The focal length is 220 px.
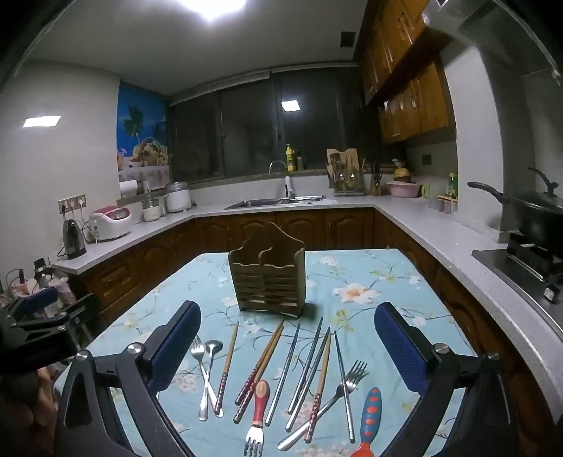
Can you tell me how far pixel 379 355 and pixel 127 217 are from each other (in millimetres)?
1531

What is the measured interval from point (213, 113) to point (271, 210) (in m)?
1.531

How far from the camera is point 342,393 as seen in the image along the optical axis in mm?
242

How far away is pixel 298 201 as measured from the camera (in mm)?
1703

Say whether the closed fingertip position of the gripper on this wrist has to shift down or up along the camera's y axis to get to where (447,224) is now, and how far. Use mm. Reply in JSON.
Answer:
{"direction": "up", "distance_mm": 111}

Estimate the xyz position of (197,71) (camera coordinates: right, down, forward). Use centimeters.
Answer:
(-90.7, -174.3, 156.6)

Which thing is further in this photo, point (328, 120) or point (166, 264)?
point (328, 120)

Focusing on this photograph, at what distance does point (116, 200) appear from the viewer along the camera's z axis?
1382mm

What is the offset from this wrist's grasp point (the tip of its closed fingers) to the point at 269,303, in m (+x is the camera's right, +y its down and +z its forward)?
(-0.036, 0.094, 0.315)

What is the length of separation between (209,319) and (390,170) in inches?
77.23

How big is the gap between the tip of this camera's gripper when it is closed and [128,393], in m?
0.102

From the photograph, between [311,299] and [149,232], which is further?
[149,232]

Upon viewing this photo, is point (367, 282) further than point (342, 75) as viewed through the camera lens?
No

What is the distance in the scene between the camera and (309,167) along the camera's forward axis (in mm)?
2072

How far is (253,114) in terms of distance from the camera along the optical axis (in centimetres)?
203.0

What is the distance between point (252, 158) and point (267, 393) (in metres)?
2.234

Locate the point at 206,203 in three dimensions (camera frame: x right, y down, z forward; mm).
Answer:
(-870, -415, 2231)

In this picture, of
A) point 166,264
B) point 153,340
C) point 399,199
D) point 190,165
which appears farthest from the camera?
point 190,165

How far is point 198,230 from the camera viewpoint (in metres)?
1.716

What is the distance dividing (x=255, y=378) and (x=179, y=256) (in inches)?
56.80

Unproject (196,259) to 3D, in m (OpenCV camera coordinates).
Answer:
(-0.350, 0.071, 0.797)

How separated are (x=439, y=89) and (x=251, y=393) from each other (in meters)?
1.307

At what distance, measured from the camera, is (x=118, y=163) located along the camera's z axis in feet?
4.804

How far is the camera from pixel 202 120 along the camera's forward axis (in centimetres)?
211.3

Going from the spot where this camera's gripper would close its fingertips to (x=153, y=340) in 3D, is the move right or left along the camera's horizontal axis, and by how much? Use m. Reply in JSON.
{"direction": "left", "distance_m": 0.056}

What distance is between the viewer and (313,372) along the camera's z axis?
0.289 metres

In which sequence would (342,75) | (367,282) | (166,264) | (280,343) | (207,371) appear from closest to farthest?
1. (207,371)
2. (280,343)
3. (367,282)
4. (166,264)
5. (342,75)
